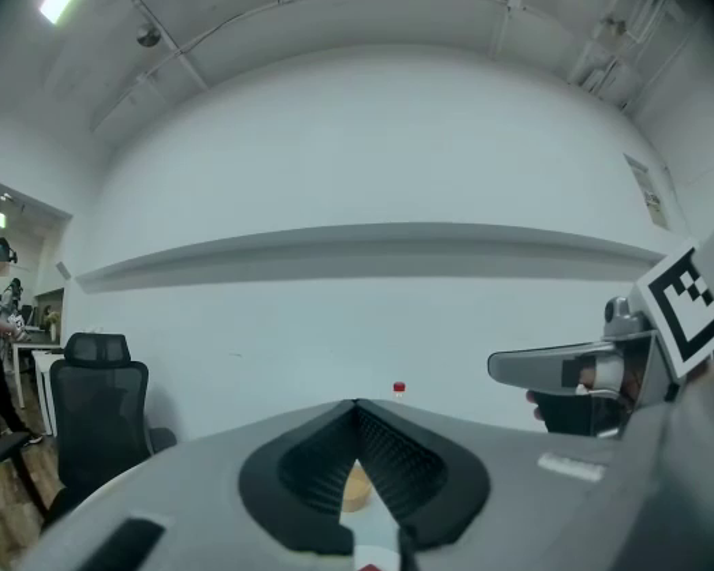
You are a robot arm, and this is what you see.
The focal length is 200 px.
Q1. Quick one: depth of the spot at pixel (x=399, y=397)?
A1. 500 millimeters.

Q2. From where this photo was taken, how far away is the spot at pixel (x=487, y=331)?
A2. 749 millimeters.

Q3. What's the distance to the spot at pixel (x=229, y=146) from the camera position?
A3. 909 millimeters.

